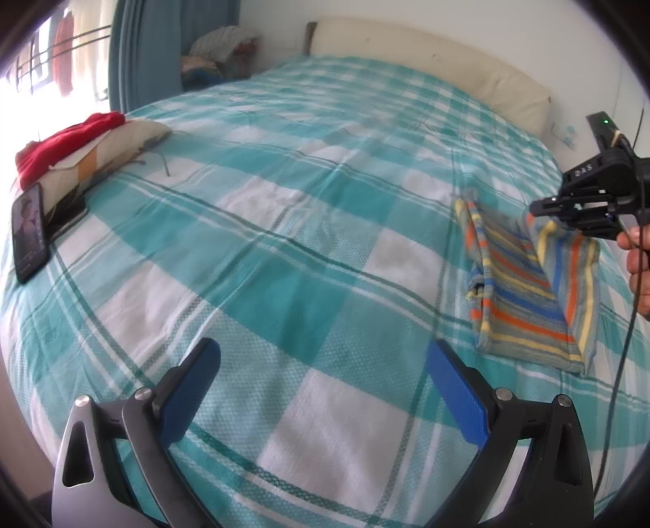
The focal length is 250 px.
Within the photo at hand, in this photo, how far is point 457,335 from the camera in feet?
0.592

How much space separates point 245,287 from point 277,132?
1.156ft

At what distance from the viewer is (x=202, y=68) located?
1204 mm

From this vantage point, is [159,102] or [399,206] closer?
[399,206]

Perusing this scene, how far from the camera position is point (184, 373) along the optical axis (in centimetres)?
7.7

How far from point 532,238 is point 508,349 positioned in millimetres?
239

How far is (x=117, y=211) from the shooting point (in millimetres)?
230

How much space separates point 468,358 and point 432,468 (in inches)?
3.62

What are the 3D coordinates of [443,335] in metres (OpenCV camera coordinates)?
(0.097, 0.053, 0.179)

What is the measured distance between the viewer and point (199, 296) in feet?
0.570

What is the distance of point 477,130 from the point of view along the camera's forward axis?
2.750 feet

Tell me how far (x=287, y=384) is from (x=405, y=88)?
54.37 inches

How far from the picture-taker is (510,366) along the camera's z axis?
0.158 m

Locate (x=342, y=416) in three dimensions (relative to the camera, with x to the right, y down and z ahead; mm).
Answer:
(12, 88, 131)

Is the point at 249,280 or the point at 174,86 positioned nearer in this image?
the point at 249,280

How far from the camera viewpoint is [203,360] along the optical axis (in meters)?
0.091

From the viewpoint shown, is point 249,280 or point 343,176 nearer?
point 249,280

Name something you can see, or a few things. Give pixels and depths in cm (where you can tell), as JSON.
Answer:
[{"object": "cream headboard cushion", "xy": [427, 56]}, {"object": "small striped garment", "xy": [516, 284], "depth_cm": 22.2}, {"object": "dark phone", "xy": [29, 231]}, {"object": "cable", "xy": [626, 345]}]
